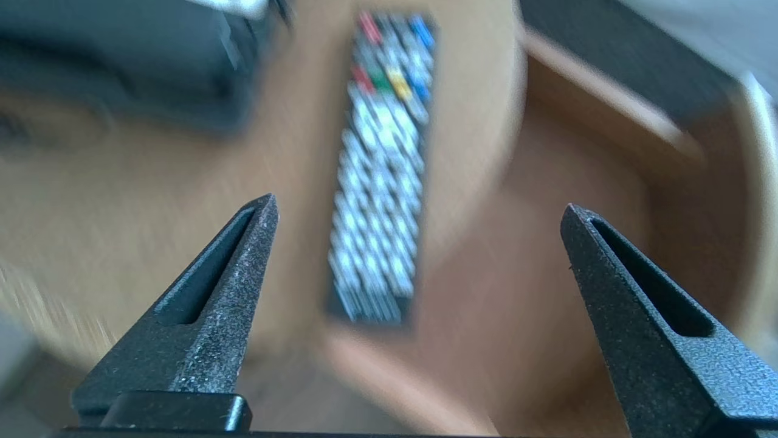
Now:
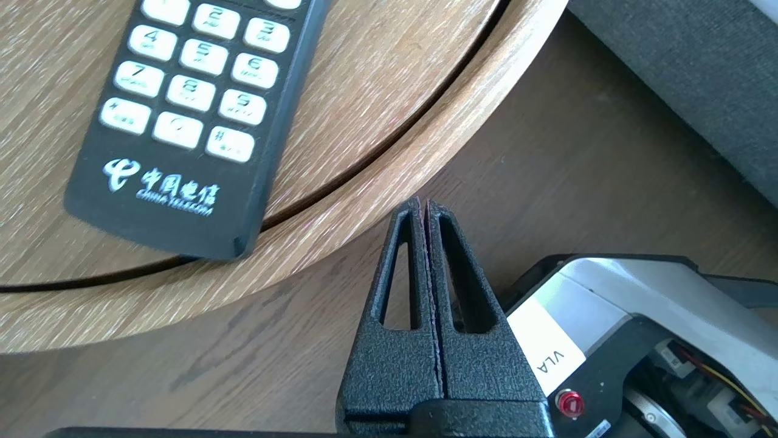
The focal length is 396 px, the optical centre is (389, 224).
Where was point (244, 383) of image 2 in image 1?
[305, 390]
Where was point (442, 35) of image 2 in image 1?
[454, 161]
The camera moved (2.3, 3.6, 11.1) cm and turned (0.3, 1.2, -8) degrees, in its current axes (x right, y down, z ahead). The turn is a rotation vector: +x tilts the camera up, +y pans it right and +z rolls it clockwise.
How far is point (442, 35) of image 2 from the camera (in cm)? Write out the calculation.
Match in image 1: (454, 161)
Lens distortion: small
With the camera's turn undone = (454, 161) rotated by (-0.3, -1.2, 8) degrees = (453, 172)
Parallax in y = 172 − 35 = 137 px
Pixels from centre = 172 − 224 = -52 px
Depth = (focal length × move down − pixels from centre × move ahead) / parallax = (396 × 3.6 − (-52) × 11.1) / 137 = (1425.6 − (-577.2)) / 137 = 2002.8 / 137 = 14.6 cm
